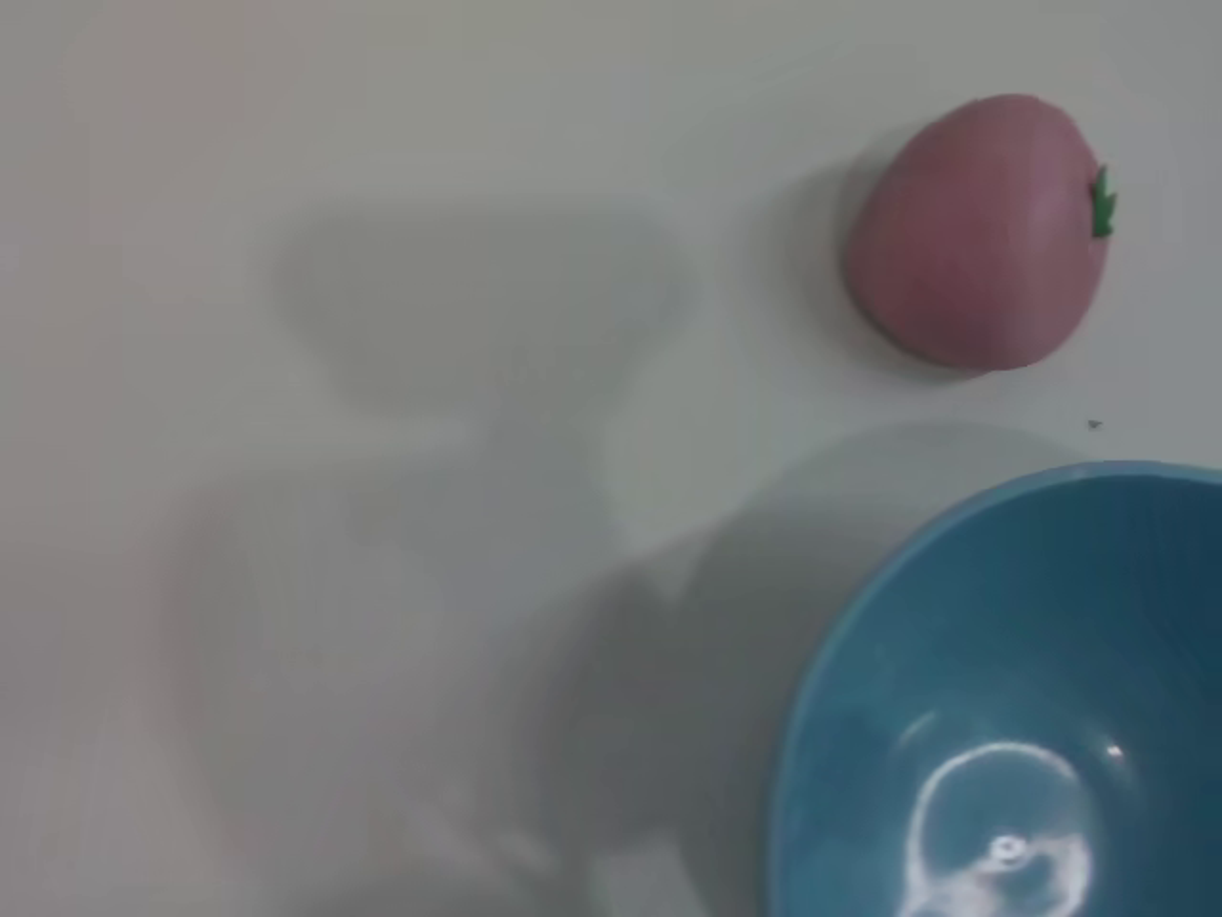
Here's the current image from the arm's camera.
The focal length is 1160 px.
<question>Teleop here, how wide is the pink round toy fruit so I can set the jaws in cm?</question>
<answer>5.9</answer>
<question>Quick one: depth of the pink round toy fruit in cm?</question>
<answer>25.9</answer>
